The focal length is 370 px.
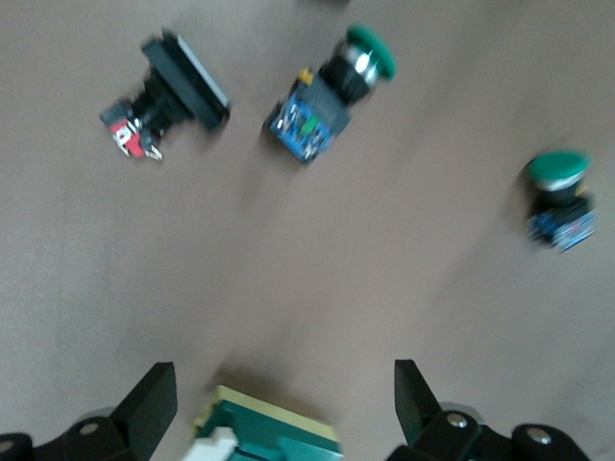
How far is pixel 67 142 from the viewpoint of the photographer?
203 mm

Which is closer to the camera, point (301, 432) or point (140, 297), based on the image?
point (140, 297)

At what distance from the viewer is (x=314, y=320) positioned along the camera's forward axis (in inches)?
11.37

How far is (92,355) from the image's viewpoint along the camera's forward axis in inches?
9.74

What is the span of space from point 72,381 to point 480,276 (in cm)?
32.5

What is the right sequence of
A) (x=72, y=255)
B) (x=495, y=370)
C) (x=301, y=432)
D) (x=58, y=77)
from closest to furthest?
(x=58, y=77), (x=72, y=255), (x=301, y=432), (x=495, y=370)

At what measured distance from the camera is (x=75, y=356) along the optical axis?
9.62 inches

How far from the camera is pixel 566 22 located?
265 millimetres

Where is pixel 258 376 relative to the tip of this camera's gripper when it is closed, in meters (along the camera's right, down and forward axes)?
(-0.029, 0.054, 0.128)

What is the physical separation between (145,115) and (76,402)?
20.5cm

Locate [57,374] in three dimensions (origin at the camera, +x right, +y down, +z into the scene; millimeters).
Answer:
(-168, 94, 245)

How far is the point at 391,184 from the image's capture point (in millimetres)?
268

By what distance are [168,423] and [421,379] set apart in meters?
0.097

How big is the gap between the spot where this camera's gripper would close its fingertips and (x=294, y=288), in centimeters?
11.2

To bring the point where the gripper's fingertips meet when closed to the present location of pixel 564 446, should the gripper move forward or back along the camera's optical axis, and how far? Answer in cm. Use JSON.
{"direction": "back", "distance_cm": 7.2}

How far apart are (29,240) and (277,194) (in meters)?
0.148

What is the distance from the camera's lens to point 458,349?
1.134 ft

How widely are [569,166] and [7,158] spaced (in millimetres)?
365

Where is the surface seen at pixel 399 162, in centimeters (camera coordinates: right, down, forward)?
(6.4, -4.9, 26.4)

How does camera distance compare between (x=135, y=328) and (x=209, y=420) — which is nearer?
(x=135, y=328)

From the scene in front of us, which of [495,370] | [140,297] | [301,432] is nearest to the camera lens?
[140,297]

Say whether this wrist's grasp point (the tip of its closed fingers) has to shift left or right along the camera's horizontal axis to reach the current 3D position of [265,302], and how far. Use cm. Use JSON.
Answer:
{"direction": "left", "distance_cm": 2.1}

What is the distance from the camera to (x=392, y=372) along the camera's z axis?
1.087ft

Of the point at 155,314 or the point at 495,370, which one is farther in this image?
the point at 495,370

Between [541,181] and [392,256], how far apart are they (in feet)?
0.423

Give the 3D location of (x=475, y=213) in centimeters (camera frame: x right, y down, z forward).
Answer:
(13.3, -1.5, 29.9)

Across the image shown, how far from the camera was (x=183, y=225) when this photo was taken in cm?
23.6
